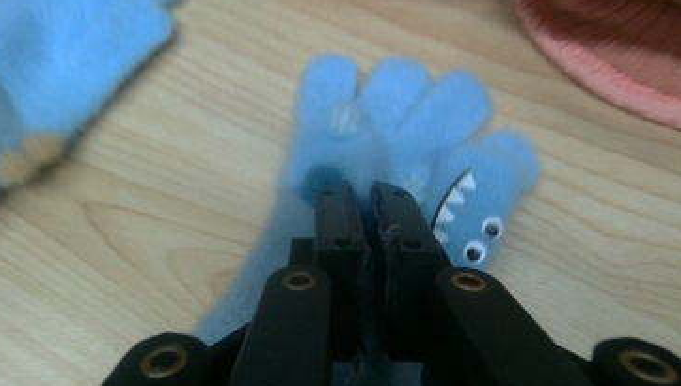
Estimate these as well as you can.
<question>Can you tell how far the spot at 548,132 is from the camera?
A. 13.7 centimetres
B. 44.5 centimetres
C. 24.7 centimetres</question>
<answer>A</answer>
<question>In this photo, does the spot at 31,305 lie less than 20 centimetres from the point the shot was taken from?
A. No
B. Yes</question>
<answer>B</answer>
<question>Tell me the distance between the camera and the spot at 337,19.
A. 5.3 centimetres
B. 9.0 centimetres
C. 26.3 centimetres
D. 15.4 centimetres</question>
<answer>D</answer>
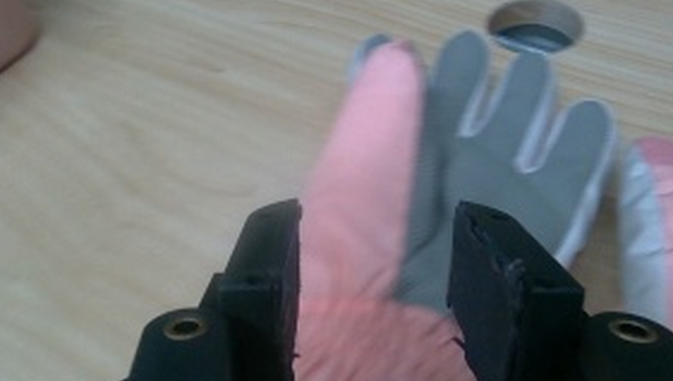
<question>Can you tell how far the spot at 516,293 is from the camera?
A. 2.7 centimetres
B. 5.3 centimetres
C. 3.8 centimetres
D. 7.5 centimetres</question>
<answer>D</answer>
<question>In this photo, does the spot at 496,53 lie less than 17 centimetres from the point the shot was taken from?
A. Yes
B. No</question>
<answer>B</answer>
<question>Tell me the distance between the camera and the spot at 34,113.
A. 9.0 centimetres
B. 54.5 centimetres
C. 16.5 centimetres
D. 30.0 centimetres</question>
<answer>D</answer>
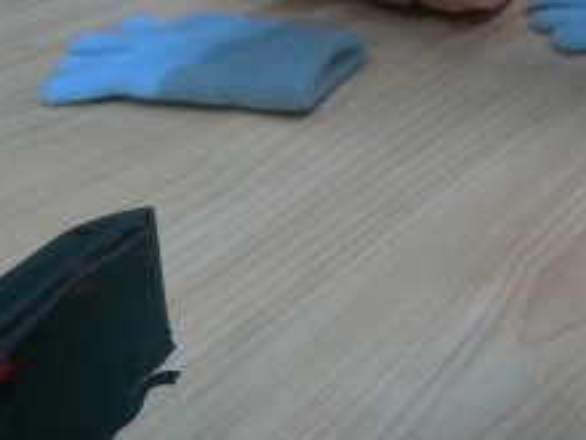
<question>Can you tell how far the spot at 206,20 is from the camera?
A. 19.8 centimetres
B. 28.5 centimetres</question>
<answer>B</answer>
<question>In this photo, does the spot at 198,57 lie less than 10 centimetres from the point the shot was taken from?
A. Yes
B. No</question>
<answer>B</answer>
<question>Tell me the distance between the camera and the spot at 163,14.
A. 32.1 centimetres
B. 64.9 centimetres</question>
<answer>A</answer>
